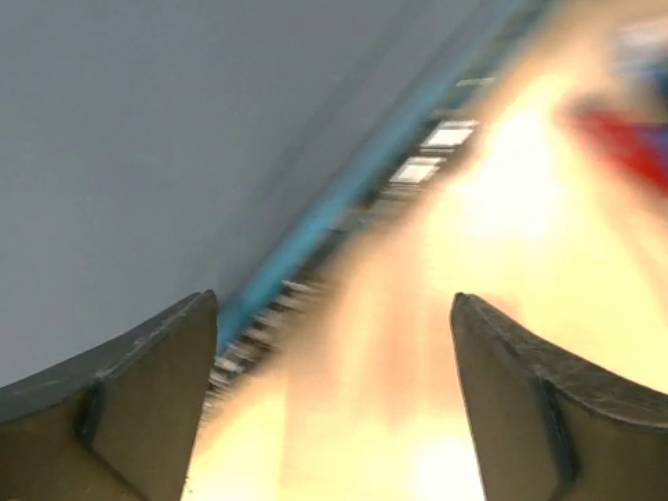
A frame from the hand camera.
Prompt: distance camera pixel (405, 351)
(in centimeters) Leave out the unit.
Response: 19.0

Prompt: how far pixel (577, 163) from pixel (405, 351)
(in centimeters) Leave out the unit.
Response: 8.6

Prompt: Would you say pixel (48, 253) lies more than 10cm from where the camera is?
Response: Yes.

Prompt: What's the as-the-crow-flies distance from pixel (48, 253) to pixel (445, 396), in centimeters? Leave out the unit.
Response: 14.3

Prompt: hey which is further back, pixel (229, 72) or pixel (3, 348)
Response: pixel (3, 348)

Prompt: What is the direct line distance between pixel (229, 72) and pixel (3, 348), in centimeters? Leave out the unit.
Response: 12.3

